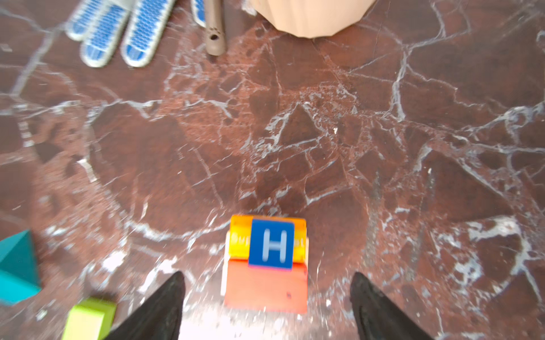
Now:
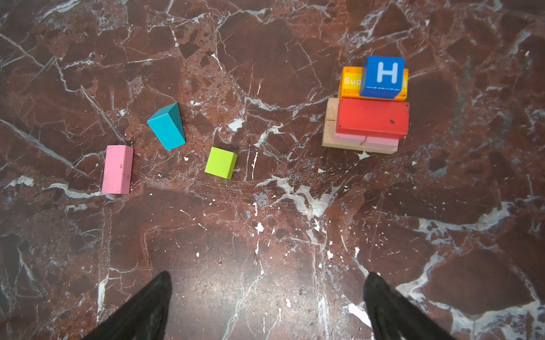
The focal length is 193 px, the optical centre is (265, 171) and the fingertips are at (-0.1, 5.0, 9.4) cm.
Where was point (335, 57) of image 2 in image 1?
[238, 169]
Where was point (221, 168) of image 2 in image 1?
[86, 337]
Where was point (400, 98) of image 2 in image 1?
[298, 261]
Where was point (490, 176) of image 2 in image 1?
[403, 312]
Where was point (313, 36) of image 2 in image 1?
[212, 141]
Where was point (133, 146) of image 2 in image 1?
out of view
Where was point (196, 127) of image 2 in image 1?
[57, 267]
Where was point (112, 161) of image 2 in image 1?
out of view
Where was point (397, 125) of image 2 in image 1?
[294, 299]
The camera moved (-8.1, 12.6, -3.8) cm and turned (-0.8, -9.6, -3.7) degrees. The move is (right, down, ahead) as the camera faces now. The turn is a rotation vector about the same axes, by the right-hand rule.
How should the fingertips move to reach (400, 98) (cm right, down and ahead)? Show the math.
In image 1: (298, 261)
Lens distortion: small
With the camera's turn undone = (298, 261) rotated by (0.8, 9.6, 3.7) degrees = (326, 264)
Shift in y = 264 - 98 = 166 px
Pixels from centre = 264 - 171 = 93 px
Depth = (focal length * move down - pixels from centre * move ahead) / shift = (193 * 12.6 - 93 * (-3.8)) / 166 = (2431.8 - (-353.4)) / 166 = 2785.2 / 166 = 16.8 cm
Right of the camera ≈ 11.8 cm
Down from the camera ≈ -5.9 cm
Offset = (right, down, depth) - fingertips = (11.8, -5.9, 16.8) - (-0.1, 5.0, 9.4) = (11.9, -10.9, 7.4) cm
Is that point where the fingertips would close? no
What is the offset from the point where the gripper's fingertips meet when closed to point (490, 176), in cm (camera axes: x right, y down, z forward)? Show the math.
In image 1: (403, 312)
Lens distortion: small
With the camera's turn undone = (403, 312) rotated by (0.8, 9.6, 3.7) degrees = (446, 339)
Shift in y = 339 - 176 = 163 px
Pixels from centre = 339 - 171 = 168 px
Depth = (focal length * move down - pixels from centre * move ahead) / shift = (193 * 12.6 - 168 * (-3.8)) / 163 = (2431.8 - (-638.4)) / 163 = 3070.2 / 163 = 18.8 cm
Right of the camera ≈ 22.1 cm
Down from the camera ≈ 0.4 cm
Offset = (right, down, depth) - fingertips = (22.1, 0.4, 18.8) - (-0.1, 5.0, 9.4) = (22.2, -4.6, 9.4) cm
Is that point where the fingertips would close? no
